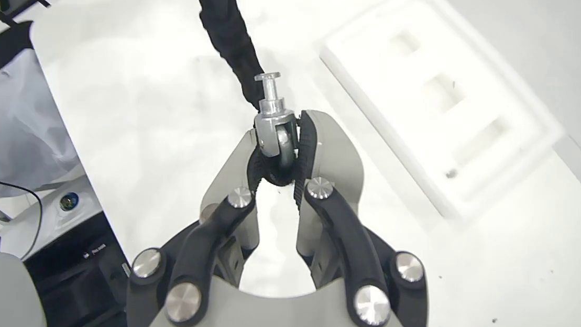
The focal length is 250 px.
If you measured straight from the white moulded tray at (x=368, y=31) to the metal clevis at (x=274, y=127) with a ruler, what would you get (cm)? 33.9 cm
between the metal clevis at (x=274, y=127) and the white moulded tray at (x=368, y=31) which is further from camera The white moulded tray
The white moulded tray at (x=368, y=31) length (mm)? 321 mm
